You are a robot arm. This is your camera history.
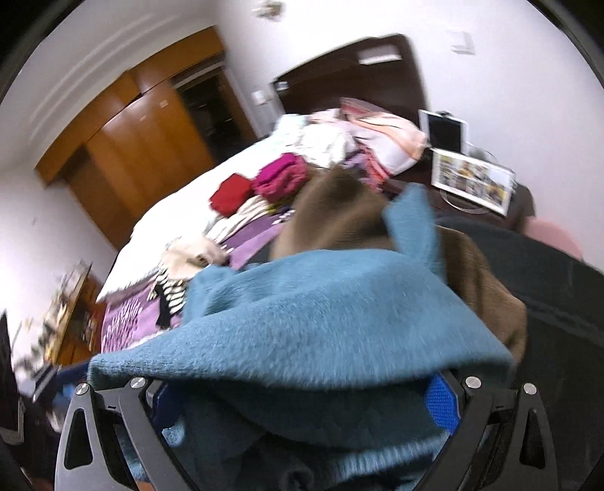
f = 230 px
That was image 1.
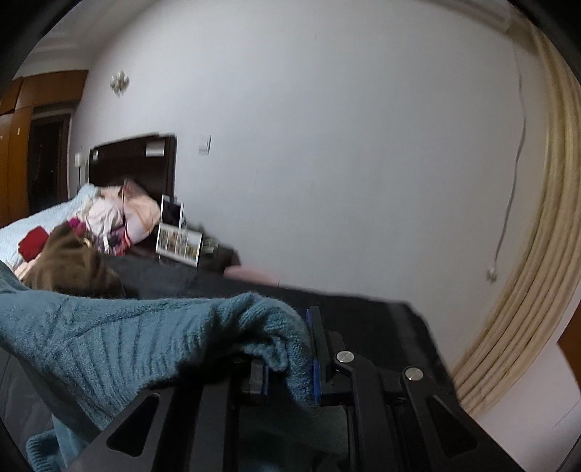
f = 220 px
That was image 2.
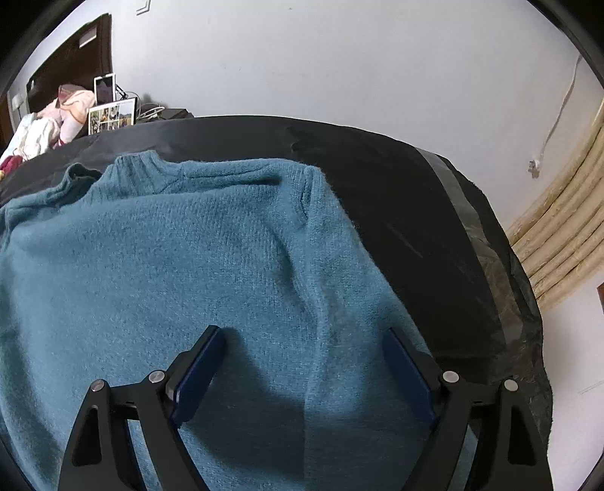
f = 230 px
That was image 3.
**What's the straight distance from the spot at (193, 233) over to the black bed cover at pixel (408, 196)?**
0.19 m

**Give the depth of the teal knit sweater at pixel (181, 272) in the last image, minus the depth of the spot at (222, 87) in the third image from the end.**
-2.74 m

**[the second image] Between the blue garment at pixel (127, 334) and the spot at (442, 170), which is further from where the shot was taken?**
the spot at (442, 170)

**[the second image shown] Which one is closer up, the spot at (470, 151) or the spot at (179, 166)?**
the spot at (470, 151)

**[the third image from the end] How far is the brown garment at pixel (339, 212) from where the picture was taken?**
0.21 m

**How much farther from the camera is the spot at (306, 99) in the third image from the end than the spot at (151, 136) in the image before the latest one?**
0.44 m

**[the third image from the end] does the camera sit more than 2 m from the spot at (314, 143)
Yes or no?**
no

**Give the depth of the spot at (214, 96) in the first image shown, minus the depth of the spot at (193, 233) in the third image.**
2.87 m

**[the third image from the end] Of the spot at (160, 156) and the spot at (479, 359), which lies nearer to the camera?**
the spot at (479, 359)

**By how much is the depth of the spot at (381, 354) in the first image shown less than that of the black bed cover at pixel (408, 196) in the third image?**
0.13 m

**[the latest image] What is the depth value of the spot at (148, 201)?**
0.13 m

